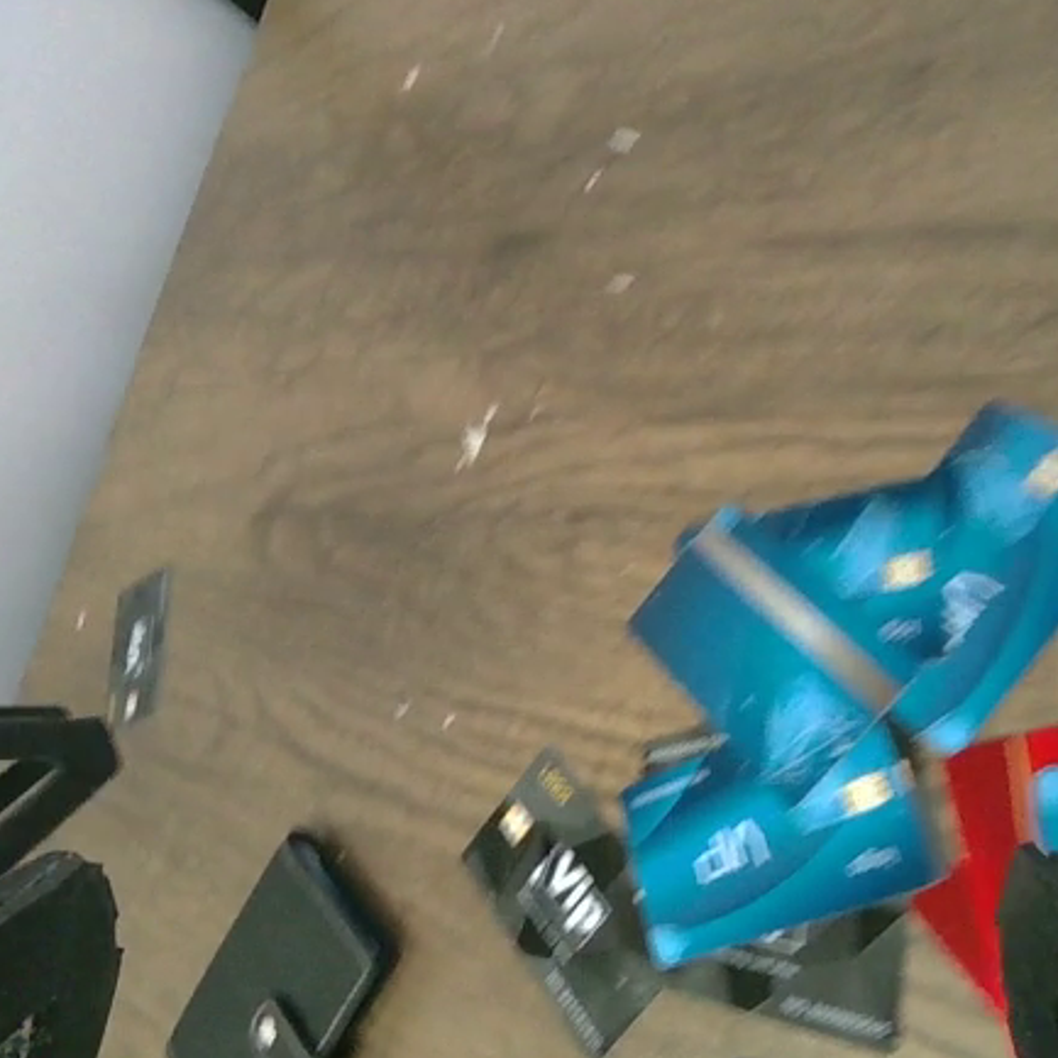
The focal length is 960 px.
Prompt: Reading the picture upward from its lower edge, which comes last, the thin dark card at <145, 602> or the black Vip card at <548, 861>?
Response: the thin dark card

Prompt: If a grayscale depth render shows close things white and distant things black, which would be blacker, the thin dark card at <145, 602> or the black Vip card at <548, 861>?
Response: the thin dark card

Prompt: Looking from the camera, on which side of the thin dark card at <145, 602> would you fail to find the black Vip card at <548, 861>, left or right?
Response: left

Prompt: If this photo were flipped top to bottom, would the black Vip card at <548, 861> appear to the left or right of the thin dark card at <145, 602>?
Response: right

